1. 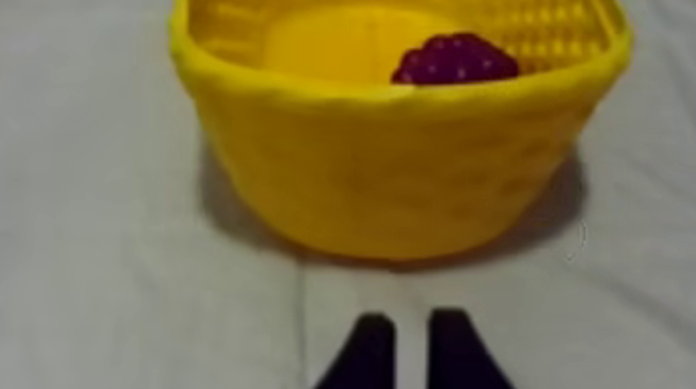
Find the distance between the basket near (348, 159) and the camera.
28 cm

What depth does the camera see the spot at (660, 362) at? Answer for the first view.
31 cm

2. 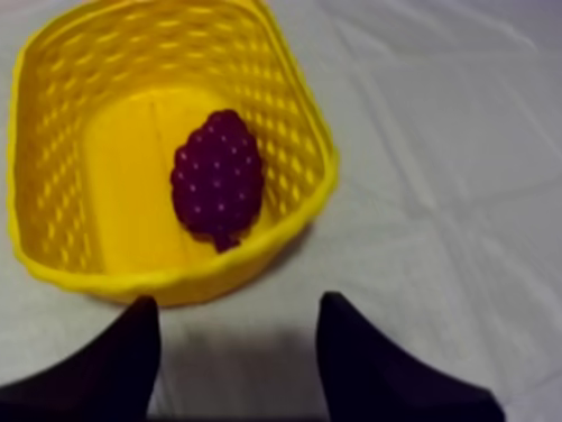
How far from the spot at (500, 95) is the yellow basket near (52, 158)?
42 cm

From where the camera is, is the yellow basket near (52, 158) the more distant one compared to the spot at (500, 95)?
nope

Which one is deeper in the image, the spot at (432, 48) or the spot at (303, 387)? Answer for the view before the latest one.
the spot at (432, 48)

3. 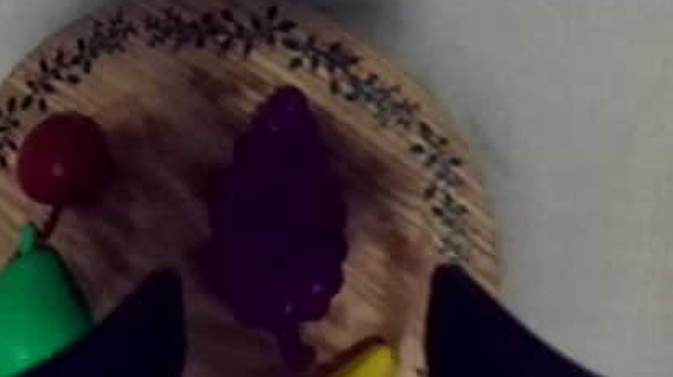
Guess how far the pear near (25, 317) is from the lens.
27 cm

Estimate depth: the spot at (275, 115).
29 cm

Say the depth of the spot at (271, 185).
28 cm

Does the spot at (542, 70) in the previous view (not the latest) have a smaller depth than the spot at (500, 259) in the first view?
nope

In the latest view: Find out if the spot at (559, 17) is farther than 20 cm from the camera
yep

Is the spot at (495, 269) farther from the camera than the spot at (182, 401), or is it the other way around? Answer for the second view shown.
the spot at (495, 269)

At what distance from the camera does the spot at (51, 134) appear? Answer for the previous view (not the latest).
28 cm

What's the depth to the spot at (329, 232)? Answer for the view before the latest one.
32 cm

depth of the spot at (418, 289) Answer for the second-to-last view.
31 cm

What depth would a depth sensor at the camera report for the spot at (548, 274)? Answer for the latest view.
33 cm

